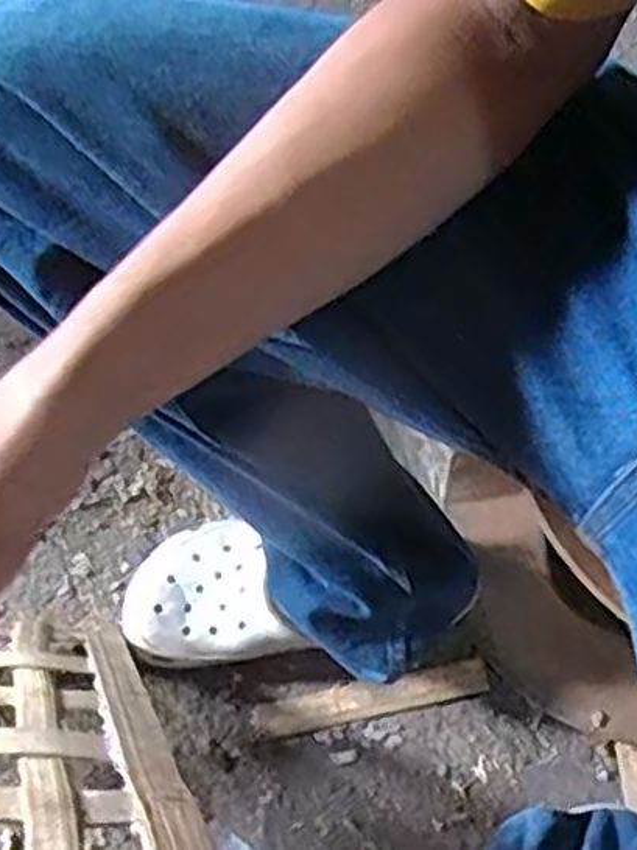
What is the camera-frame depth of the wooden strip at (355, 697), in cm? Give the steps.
Opposite edges: (251, 724), (487, 672)
Physical size across the line of sight ≈ 18.3 cm
Apparent size = sqrt((487 - 251)^2 + (724 - 672)^2) = 242 px
Focal length ≈ 960 px
Distance from the camera = focal length * physical size / apparent size = 960 * 18.3 / 242 = 72.6 cm
